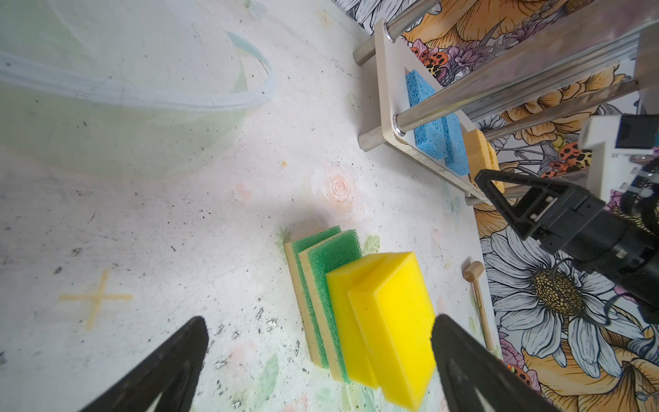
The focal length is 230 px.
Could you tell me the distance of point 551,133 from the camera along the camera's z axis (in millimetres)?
632

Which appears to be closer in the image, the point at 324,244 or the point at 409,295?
the point at 409,295

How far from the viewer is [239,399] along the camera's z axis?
0.599 ft

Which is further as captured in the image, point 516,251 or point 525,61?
point 516,251

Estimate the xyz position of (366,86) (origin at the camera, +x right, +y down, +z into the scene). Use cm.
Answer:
(8.0, -18.8, 41.7)

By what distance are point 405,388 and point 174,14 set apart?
347mm

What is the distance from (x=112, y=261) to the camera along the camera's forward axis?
151 millimetres

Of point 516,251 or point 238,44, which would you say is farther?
point 516,251

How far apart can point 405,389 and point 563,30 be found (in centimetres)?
30.0

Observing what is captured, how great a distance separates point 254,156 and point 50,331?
17.4 centimetres

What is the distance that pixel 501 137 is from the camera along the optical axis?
0.72 m

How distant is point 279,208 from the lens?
0.800 ft

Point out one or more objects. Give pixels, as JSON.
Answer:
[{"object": "clear bowl", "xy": [124, 106]}]

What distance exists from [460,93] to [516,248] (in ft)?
2.04

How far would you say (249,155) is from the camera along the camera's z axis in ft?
0.77

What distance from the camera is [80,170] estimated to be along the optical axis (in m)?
0.15

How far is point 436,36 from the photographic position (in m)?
0.52

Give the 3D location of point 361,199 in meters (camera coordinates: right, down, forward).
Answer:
(0.058, 0.002, 0.339)
